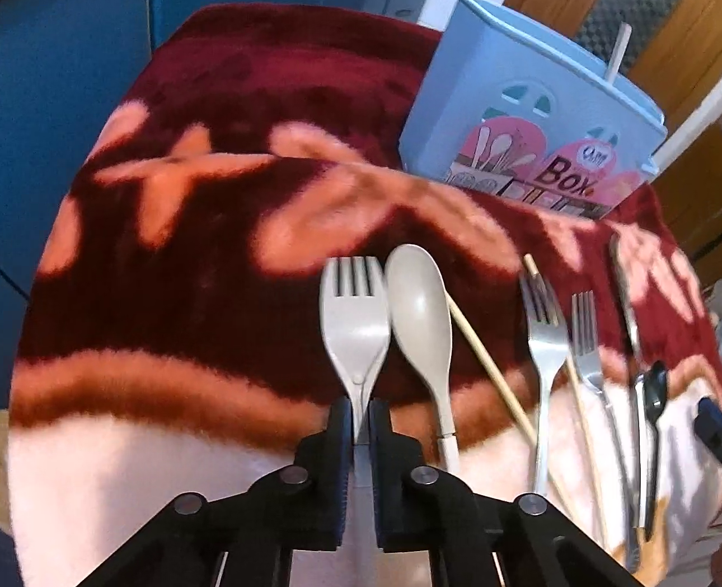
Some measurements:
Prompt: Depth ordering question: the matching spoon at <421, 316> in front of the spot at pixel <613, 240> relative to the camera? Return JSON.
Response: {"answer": true}

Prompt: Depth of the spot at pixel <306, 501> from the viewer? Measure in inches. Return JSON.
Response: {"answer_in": 2.6}

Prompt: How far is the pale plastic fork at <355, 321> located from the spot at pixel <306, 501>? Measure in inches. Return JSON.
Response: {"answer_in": 2.9}

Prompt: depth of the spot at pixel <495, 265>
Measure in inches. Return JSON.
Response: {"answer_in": 6.7}

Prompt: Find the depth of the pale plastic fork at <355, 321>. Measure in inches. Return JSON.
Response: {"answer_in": 5.1}

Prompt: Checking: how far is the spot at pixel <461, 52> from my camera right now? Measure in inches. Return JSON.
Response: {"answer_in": 5.4}

